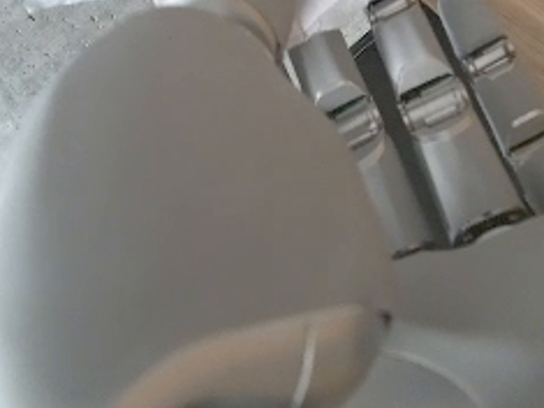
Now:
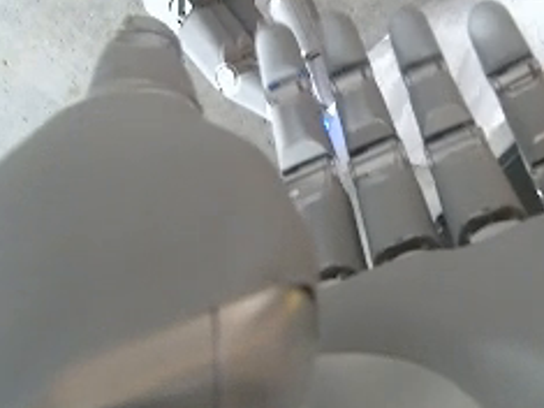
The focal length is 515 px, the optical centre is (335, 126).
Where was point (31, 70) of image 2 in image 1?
out of view
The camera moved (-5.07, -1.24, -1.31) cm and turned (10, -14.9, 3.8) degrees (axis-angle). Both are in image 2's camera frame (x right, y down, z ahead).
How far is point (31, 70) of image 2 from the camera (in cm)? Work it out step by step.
Match in image 1: out of view, so can't triangulate
Depth ≈ 87.9 cm
